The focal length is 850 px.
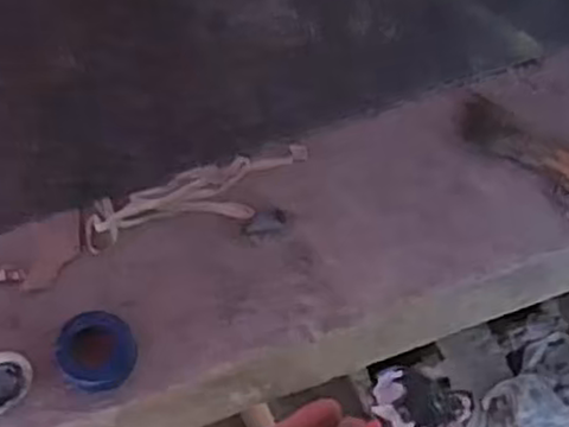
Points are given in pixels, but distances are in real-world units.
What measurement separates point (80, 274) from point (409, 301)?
0.952 feet

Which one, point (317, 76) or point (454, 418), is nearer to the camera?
point (454, 418)

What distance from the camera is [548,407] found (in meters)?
1.055

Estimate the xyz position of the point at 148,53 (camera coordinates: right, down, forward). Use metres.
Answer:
(-0.122, -0.144, 0.784)

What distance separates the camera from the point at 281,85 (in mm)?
819

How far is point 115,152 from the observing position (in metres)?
0.783

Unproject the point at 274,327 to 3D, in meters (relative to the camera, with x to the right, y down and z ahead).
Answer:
(-0.009, 0.099, 0.732)

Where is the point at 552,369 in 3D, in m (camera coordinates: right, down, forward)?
(0.348, 0.202, 1.084)

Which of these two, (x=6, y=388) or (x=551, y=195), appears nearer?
(x=6, y=388)

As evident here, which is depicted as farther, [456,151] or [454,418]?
[456,151]

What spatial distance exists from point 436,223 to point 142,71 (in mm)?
305

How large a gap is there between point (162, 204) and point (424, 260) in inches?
9.67

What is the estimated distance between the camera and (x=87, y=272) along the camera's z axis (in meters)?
0.751

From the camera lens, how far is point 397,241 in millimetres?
791

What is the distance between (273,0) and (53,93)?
8.58 inches

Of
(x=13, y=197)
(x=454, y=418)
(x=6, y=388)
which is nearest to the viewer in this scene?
(x=454, y=418)

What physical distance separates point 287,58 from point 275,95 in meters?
0.036

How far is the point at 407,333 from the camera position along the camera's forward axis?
2.581 ft

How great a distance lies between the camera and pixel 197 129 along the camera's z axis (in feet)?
2.626

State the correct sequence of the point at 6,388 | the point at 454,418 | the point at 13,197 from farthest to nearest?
1. the point at 13,197
2. the point at 6,388
3. the point at 454,418

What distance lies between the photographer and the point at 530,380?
1.075 m

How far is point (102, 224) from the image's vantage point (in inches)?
30.36

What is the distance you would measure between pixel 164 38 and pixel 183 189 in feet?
0.449
